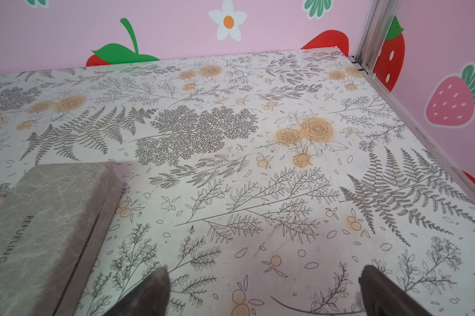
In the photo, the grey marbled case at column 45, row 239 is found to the left of the gripper.
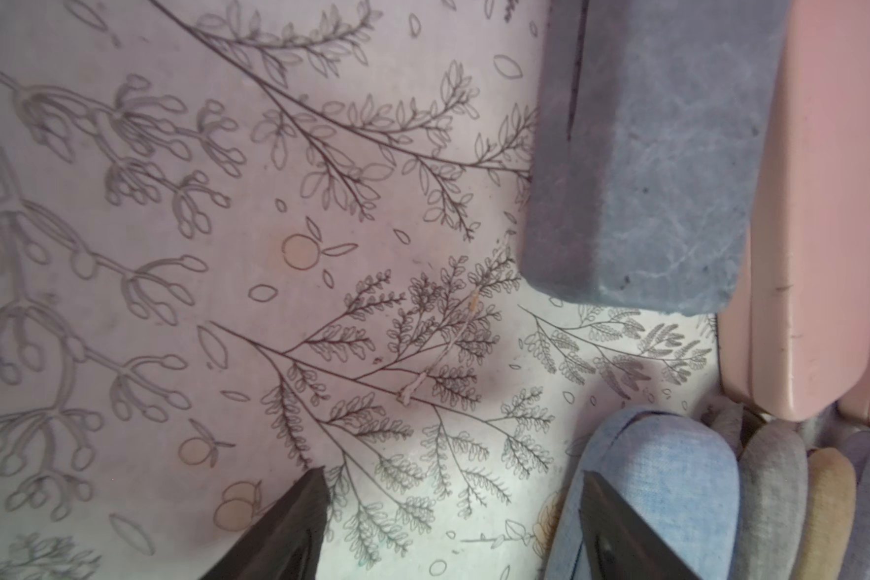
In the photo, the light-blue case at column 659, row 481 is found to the right of the gripper.
